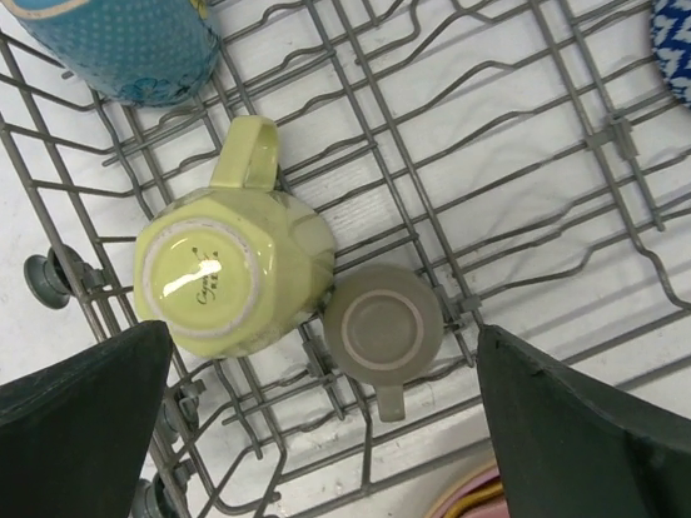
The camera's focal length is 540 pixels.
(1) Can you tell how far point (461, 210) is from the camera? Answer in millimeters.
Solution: 323 mm
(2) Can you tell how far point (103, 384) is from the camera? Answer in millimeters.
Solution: 107 mm
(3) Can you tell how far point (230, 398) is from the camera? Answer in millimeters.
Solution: 331 mm
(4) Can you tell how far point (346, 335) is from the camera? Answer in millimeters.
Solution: 268 mm
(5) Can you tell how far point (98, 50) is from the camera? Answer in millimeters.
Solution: 242 mm
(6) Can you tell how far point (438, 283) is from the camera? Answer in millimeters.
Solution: 325 mm
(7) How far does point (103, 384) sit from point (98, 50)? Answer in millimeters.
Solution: 190 mm
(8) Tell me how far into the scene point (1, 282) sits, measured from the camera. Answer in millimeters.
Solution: 345 mm
